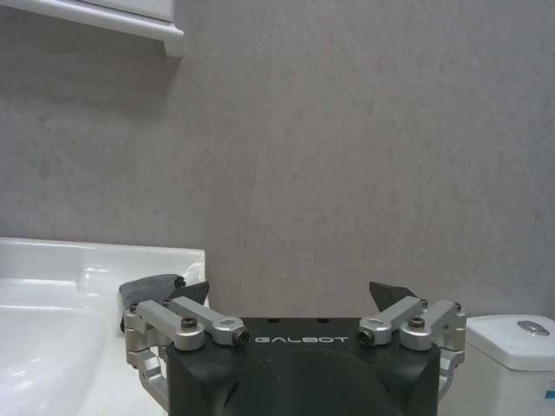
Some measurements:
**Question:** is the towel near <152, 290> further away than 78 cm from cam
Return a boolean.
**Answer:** False

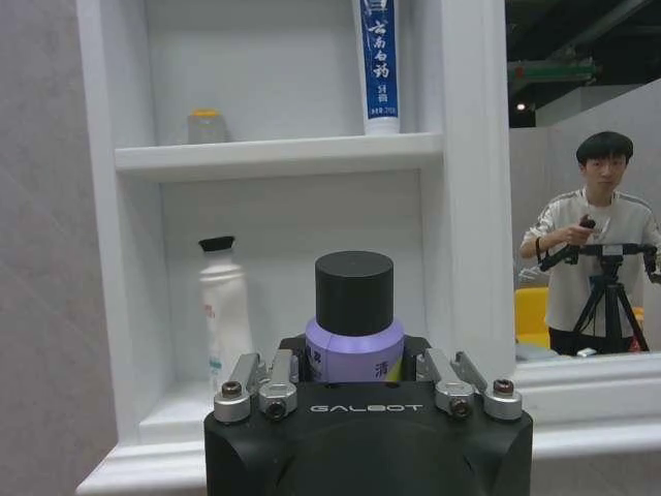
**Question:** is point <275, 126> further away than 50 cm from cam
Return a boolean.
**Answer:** False

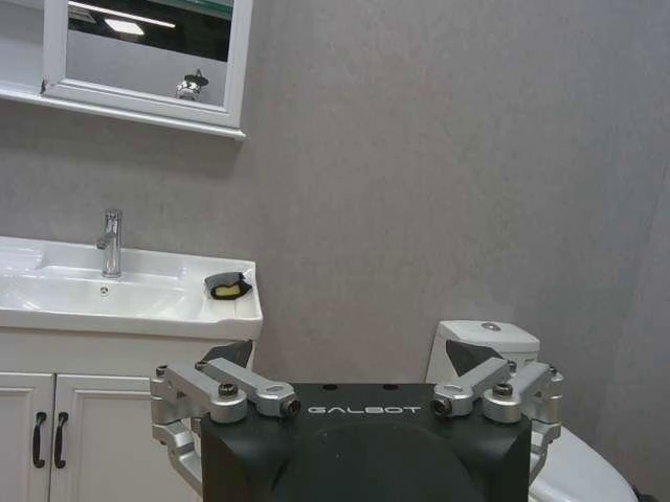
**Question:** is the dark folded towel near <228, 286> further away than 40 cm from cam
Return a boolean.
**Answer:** True

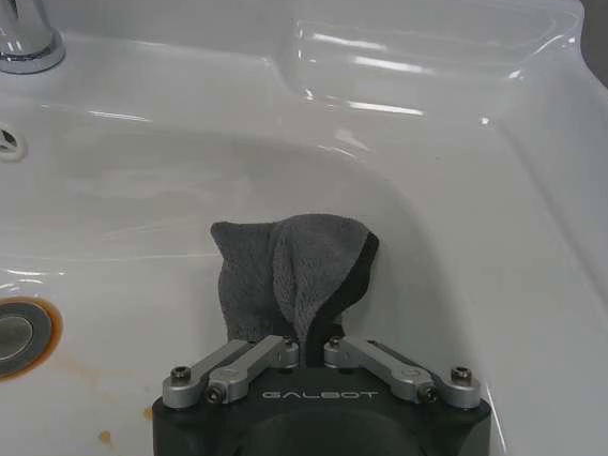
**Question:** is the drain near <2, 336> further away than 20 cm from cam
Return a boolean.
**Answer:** True

